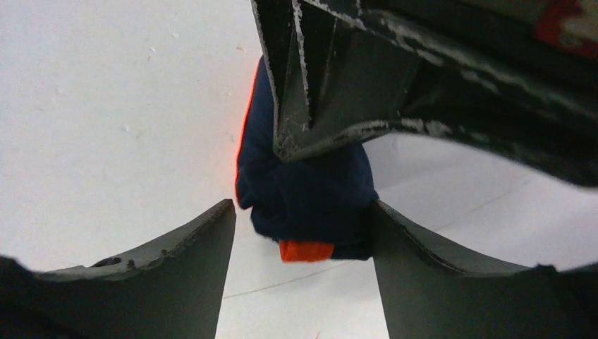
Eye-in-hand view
Please compare the surface at [499, 270] and the surface at [436, 155] and say which is nearer to the camera.
Answer:
The surface at [499, 270]
What's the camera depth reading for the surface at [383, 152]?
Answer:
~19.2 centimeters
Which is the more faraway one, the surface at [476, 239] or the surface at [257, 113]?
Answer:
The surface at [476, 239]
Distance of the surface at [476, 239] relative to the surface at [499, 270]?
Answer:
~17.5 centimeters
